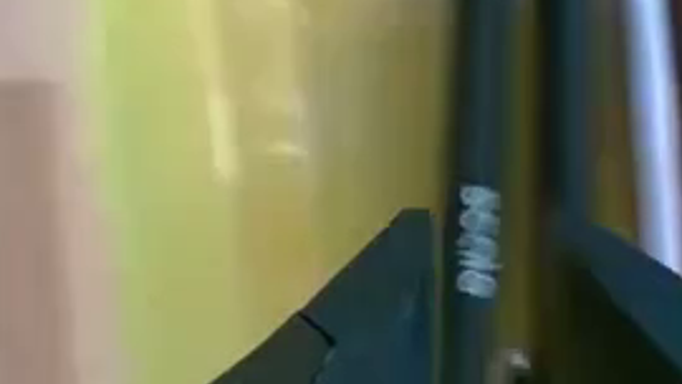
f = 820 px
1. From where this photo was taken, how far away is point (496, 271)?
I'd estimate 5.5 in.
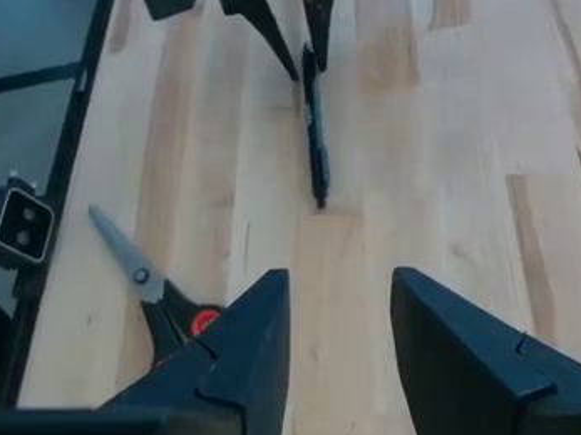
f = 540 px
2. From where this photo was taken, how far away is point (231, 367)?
I'd estimate 2.6 in.
